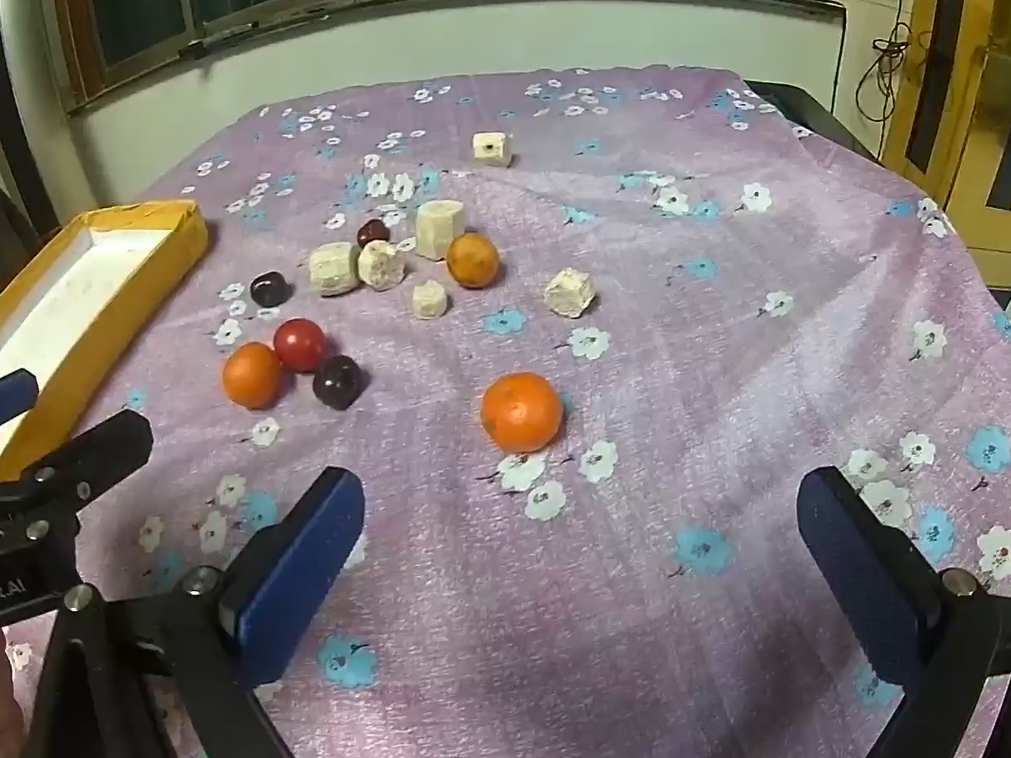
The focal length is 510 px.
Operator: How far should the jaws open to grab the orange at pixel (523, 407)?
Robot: 1.3 inches
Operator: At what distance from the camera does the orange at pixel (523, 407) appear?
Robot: 8.0 inches
